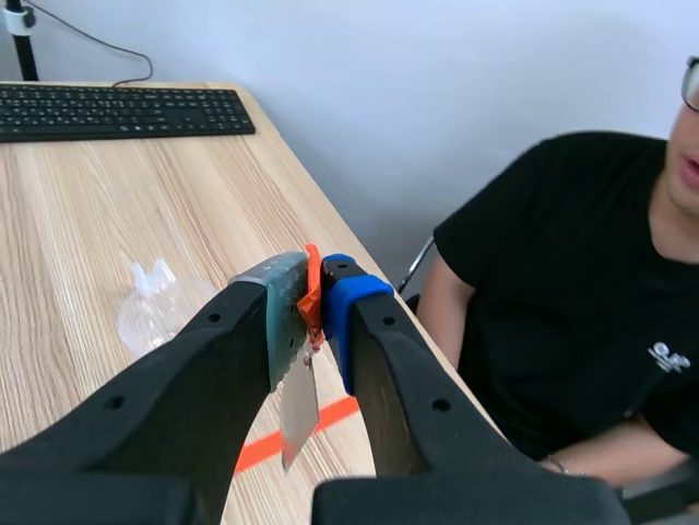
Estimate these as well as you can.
For this image, determine the depth of the point at (488, 74). (Unit: m)
Approximately 0.761 meters.
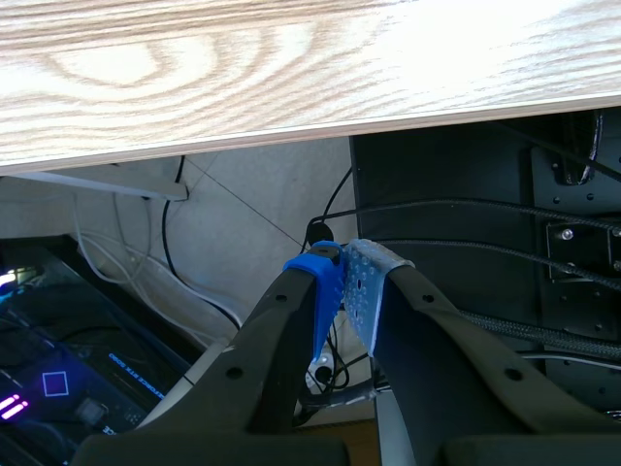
For this image, determine the depth of the point at (264, 174). (Unit: m)
Approximately 0.846 meters.
